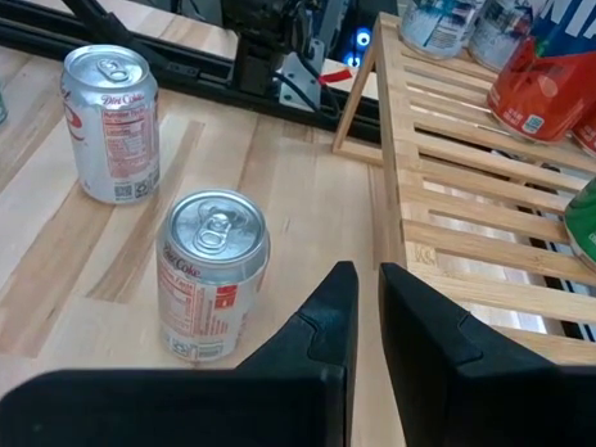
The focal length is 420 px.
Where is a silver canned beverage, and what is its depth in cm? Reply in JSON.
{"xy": [437, 18], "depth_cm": 33.1}
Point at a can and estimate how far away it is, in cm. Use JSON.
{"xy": [109, 82], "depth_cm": 29.0}
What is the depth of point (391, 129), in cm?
27.1
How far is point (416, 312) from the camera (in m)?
0.076
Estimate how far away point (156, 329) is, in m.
0.306
